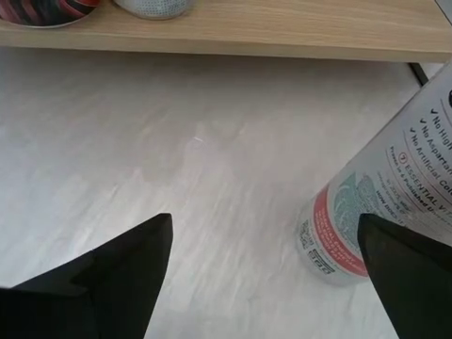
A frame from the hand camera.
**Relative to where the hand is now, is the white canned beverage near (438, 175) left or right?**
right

